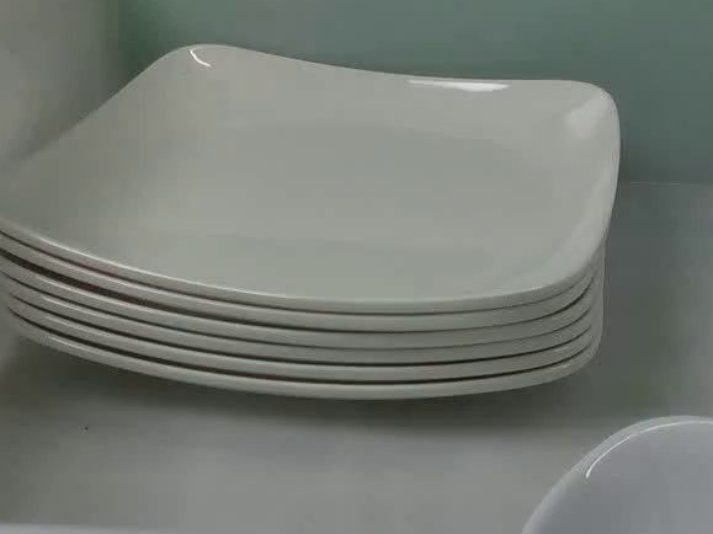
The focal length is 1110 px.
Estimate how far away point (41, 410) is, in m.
0.43
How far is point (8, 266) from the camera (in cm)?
41.9
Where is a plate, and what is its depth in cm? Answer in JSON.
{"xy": [281, 182], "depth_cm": 52.1}
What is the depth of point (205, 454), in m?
0.41
